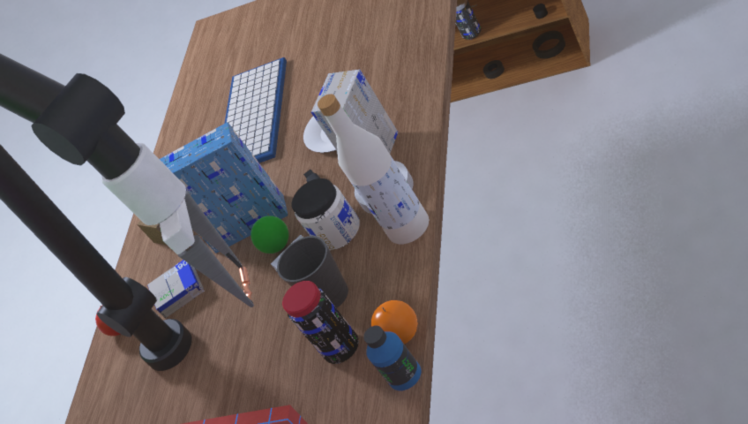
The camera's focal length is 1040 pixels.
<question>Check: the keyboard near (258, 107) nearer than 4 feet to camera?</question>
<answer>No</answer>
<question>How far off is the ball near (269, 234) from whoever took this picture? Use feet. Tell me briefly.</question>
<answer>Its depth is about 5.9 feet.</answer>
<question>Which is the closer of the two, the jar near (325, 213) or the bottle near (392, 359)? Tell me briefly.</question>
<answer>The bottle is nearer the lens.</answer>
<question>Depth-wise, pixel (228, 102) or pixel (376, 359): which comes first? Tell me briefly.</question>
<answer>Pixel (376, 359) is nearer the lens.</answer>
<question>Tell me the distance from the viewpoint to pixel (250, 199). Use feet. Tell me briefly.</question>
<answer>I'd estimate 6.1 feet.</answer>
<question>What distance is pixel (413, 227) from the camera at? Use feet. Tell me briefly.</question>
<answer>Close to 5.6 feet.</answer>
